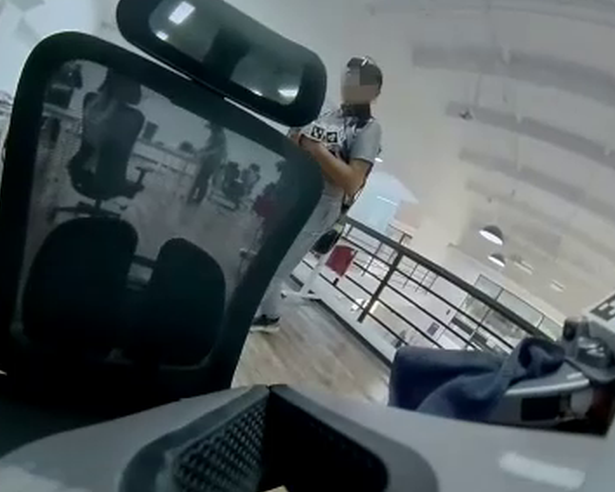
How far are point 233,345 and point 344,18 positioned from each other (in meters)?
3.392

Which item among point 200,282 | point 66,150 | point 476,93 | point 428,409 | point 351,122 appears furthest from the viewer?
point 476,93

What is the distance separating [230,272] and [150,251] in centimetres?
14.0

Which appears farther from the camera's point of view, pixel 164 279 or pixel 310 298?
pixel 310 298

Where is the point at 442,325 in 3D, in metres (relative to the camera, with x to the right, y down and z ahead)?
(1.293, 0.743, 2.368)

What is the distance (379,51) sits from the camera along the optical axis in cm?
288.8

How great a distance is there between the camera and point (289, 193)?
482 millimetres

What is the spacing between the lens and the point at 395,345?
254.5 cm

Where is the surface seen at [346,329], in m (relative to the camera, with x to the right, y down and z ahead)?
(0.398, 0.821, 2.552)

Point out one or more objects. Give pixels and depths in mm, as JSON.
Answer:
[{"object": "cloth", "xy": [468, 372], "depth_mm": 195}]

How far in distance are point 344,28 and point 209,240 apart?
324.9cm

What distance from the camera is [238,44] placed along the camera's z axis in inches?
14.33

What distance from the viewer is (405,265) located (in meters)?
2.573

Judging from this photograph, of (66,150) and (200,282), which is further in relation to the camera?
(200,282)

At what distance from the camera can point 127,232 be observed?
1.038ft

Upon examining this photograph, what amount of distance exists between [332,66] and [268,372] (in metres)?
3.048

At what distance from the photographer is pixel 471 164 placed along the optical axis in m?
4.601

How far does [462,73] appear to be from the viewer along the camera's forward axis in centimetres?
292.9
